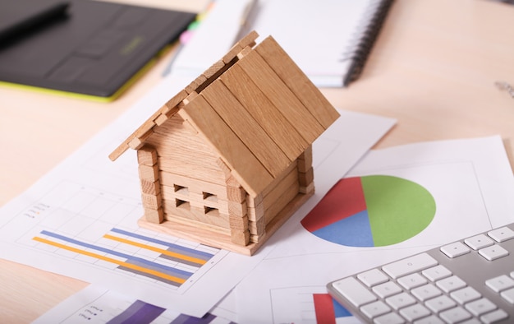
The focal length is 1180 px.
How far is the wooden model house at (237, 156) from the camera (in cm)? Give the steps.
Endpoints: (145, 227), (311, 81)
Physical span ≈ 17.4 cm
Span in the image = √((311 - 145)² + (227 - 81)²) = 221 px
Distance = focal length × physical span / span in the image = 1180 × 17.4 / 221 = 92.9 cm
